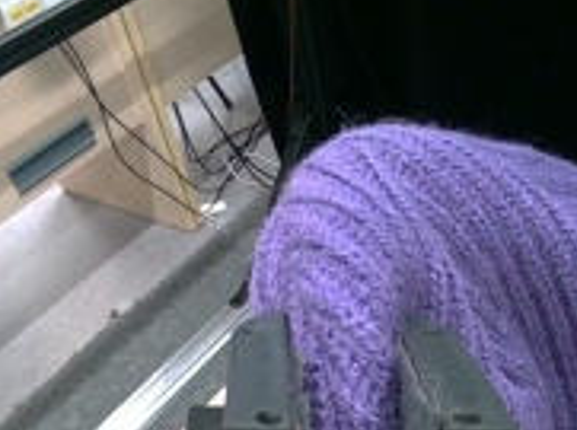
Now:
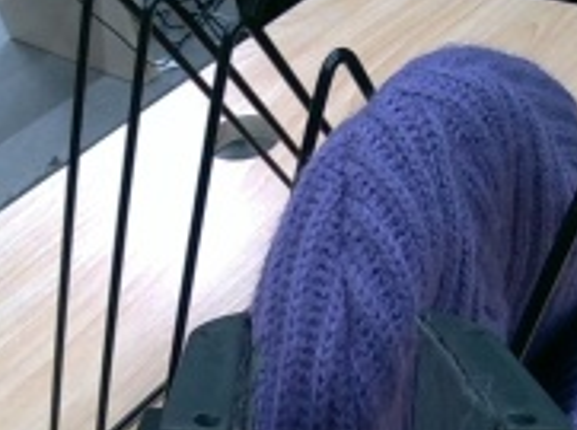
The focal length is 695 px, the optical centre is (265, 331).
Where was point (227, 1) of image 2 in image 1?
[264, 142]
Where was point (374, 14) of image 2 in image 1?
hidden
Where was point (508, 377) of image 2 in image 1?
on the gripper
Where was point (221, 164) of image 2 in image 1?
out of view
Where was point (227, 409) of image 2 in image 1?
on the gripper
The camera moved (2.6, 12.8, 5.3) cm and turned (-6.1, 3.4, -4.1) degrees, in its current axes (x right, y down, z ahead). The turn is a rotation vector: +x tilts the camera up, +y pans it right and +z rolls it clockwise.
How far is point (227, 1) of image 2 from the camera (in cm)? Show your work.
In image 1: (264, 142)
Lens distortion: small
With the camera's turn undone = (264, 142) rotated by (6.1, -3.4, 4.1) degrees = (239, 59)
Parallax in y = 59 - 1 = 58 px
Pixels from centre = 59 - 331 = -272 px
Depth = (focal length * move down - pixels from centre * move ahead) / parallax = (695 * 12.8 - (-272) * 5.3) / 58 = (8896 - (-1441.6)) / 58 = 10337.6 / 58 = 178.2 cm
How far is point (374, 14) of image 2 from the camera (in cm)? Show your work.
In image 1: hidden, so can't triangulate
Estimated depth ≈ 52.3 cm
